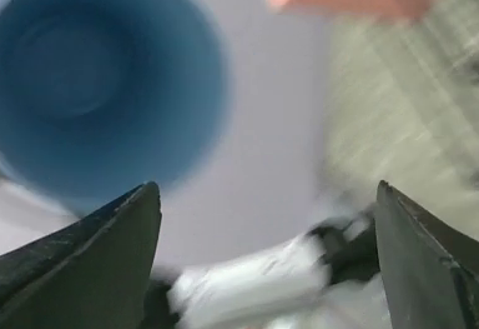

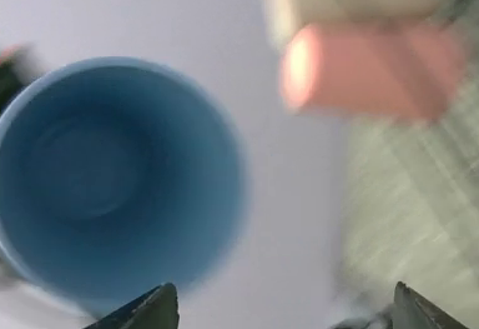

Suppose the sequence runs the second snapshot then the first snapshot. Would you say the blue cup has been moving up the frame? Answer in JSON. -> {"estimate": "yes"}
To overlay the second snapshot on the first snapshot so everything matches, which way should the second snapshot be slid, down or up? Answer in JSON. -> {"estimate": "up"}
